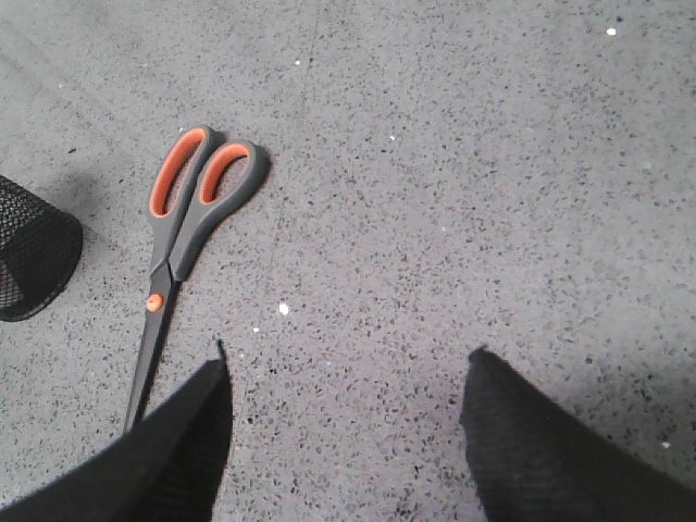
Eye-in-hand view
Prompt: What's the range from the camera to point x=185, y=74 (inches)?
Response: 15.9 inches

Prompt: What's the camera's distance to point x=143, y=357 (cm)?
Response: 28.9 centimetres

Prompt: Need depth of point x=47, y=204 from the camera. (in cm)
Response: 36.0 centimetres

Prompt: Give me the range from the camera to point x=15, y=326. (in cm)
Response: 34.8 centimetres

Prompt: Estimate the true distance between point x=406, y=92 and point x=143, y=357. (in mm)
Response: 208 millimetres

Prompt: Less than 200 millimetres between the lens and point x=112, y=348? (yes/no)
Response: no

